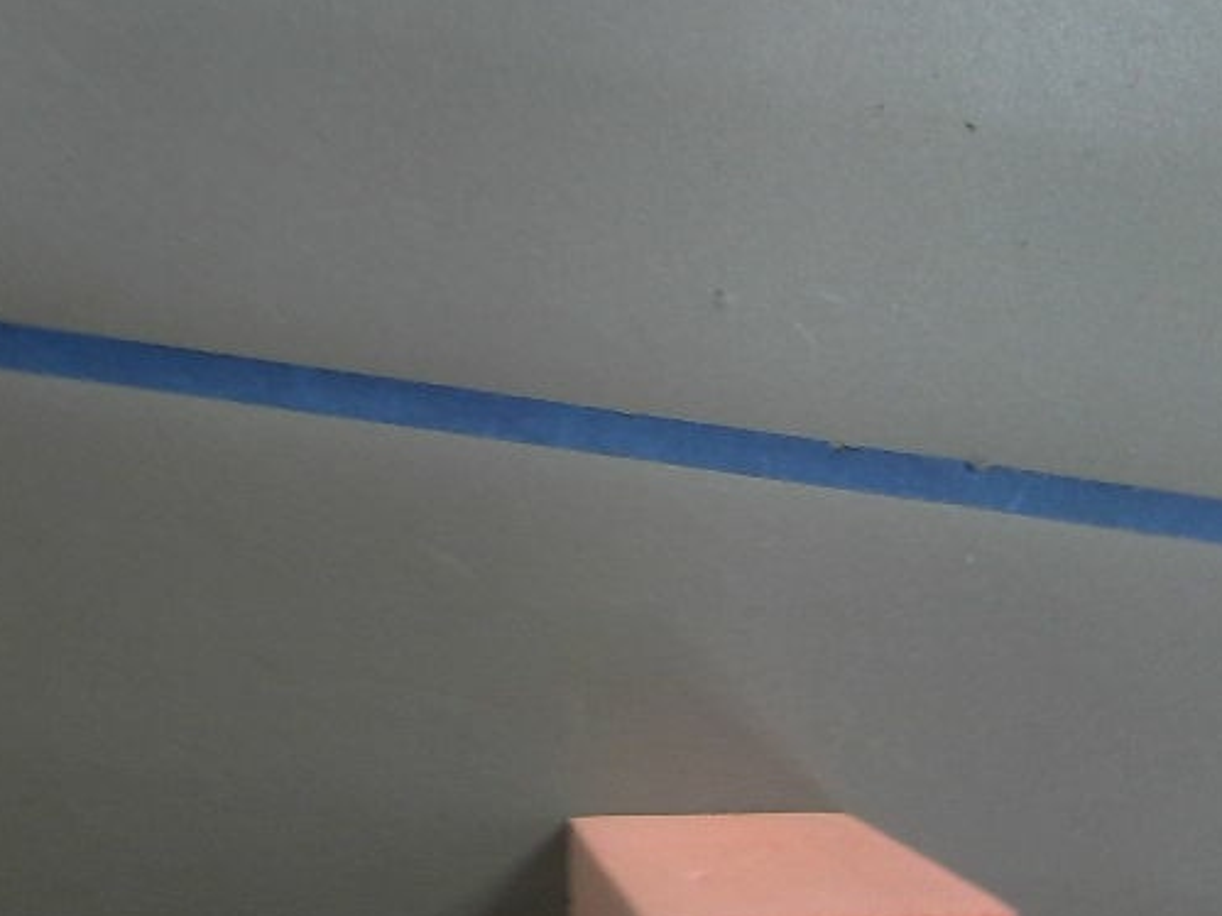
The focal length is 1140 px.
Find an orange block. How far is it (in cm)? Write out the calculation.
Position in the image: (674, 890)
Edge pixels: (571, 891), (985, 891)
Size in pixels = 985 - 571 = 414 px
Real size ≈ 7.1 cm
Distance = focal length · real size / size in pixels = 1140 · 7.1 / 414 = 19.6 cm
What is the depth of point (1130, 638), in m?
0.238
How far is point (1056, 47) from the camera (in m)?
0.249
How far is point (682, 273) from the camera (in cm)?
23.8
